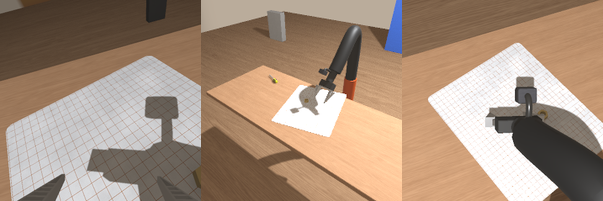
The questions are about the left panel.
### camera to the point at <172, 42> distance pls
36.4 centimetres

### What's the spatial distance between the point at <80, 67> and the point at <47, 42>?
215.7 centimetres

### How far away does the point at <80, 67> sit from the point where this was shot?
37.2 centimetres

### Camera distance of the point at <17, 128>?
28.5 centimetres

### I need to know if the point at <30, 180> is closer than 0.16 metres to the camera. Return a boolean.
false

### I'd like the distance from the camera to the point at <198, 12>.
195.8 centimetres

